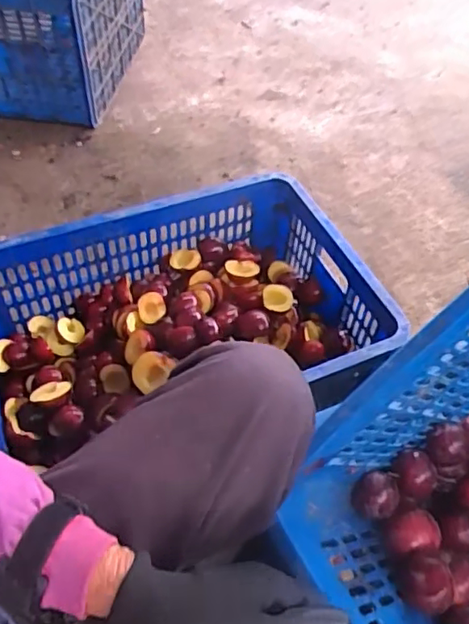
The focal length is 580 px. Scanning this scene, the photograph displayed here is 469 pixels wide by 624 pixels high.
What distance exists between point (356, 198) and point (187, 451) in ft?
3.41

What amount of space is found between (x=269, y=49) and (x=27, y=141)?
0.88 m

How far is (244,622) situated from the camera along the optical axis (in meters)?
0.36

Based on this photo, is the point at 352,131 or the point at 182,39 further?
the point at 182,39

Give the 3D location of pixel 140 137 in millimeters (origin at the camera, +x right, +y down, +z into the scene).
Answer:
(-247, -459, 1502)

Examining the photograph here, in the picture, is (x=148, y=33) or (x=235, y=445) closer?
(x=235, y=445)

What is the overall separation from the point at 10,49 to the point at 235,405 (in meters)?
1.24

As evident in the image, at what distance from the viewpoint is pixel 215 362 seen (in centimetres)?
49.5

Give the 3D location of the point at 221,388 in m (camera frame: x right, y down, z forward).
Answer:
(-0.010, 0.061, 0.474)

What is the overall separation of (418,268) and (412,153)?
40.7cm

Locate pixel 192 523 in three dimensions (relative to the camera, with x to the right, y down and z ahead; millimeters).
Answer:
(-32, 160, 452)

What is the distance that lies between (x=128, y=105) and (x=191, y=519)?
139.4 centimetres

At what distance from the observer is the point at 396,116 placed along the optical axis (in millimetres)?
1576

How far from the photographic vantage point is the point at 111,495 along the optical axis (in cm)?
45.7

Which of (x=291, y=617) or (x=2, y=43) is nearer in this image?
(x=291, y=617)

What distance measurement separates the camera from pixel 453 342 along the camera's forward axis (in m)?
0.50

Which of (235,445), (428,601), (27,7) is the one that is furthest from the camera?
(27,7)

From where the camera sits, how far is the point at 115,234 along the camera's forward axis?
86.6 cm

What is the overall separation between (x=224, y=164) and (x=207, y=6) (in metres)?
0.93

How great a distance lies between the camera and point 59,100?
1441 millimetres

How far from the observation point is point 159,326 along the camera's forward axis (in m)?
0.85

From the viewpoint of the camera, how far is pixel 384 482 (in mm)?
644

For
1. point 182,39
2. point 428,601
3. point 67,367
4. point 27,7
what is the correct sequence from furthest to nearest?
point 182,39 > point 27,7 > point 67,367 > point 428,601
